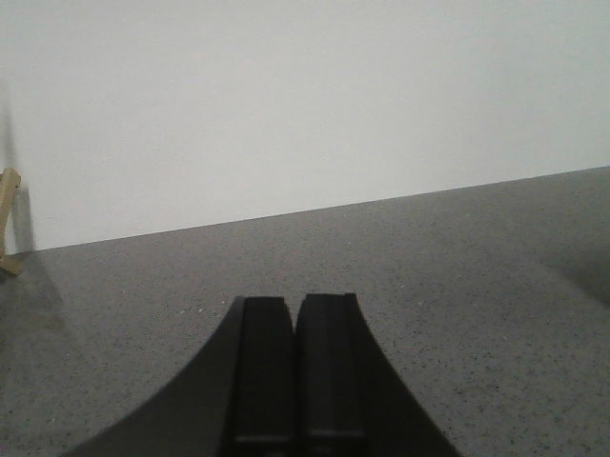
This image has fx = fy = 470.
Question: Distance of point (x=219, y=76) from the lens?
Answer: It's about 64.0 centimetres away.

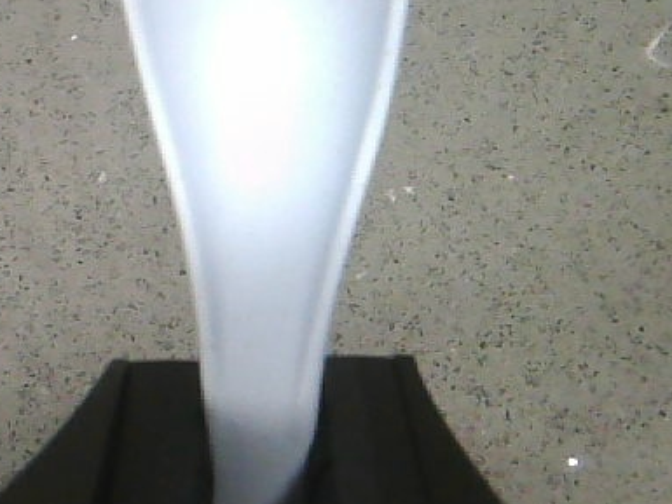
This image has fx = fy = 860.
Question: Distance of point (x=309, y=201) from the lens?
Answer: It's about 10.4 centimetres away.

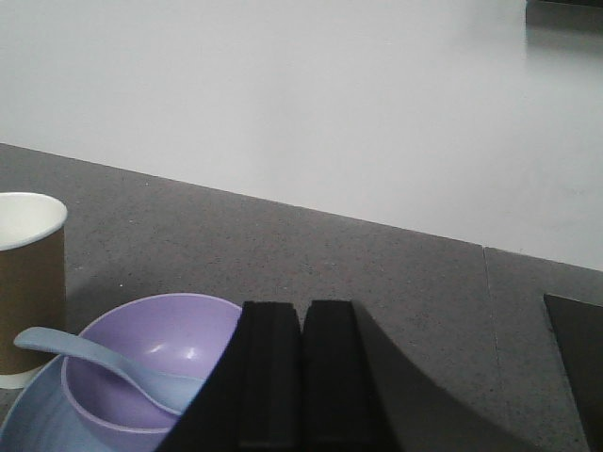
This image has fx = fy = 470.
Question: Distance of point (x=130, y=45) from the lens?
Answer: It's about 69.2 centimetres away.

